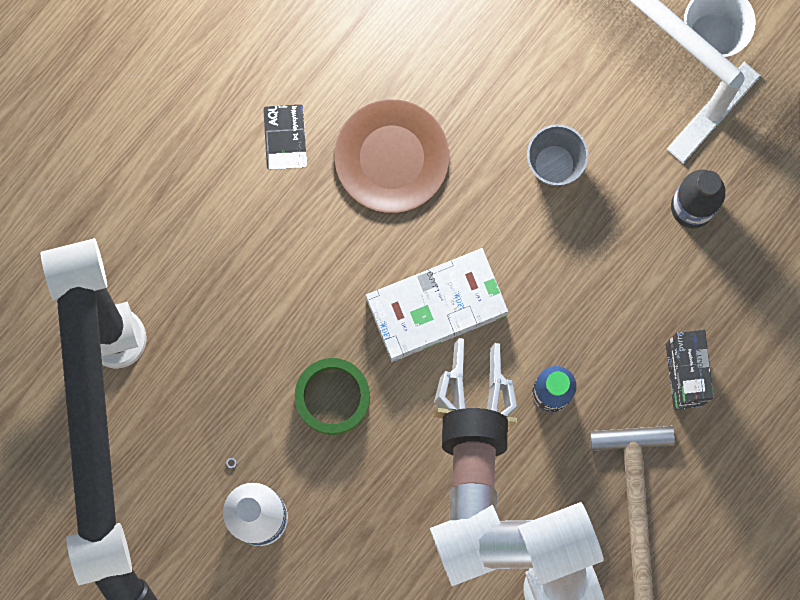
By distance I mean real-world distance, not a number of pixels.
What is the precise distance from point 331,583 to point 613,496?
0.394 m

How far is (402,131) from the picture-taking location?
4.212 meters

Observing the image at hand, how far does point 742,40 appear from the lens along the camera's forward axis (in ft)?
13.129

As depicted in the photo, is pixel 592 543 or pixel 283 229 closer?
pixel 592 543

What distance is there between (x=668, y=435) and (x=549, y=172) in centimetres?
39.0

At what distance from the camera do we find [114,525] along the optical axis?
12.383 feet

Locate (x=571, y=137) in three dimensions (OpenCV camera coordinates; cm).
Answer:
(22.8, -21.6, 414.9)

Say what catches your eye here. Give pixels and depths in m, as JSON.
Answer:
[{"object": "cup", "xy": [722, 23], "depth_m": 4.065}, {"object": "bottle", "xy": [554, 389], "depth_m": 4.009}]

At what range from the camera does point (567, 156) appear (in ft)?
13.806

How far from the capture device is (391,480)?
4167mm

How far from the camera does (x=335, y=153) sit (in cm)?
419.5

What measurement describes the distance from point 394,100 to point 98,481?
29.62 inches

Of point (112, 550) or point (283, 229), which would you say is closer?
point (112, 550)

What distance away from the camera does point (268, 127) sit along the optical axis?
13.831ft

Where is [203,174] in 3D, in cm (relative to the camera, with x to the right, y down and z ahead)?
(-26.6, -17.0, 421.0)

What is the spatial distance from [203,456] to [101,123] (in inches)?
18.60

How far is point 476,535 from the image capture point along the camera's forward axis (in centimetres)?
378.3

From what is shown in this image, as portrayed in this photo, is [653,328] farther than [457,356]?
Yes
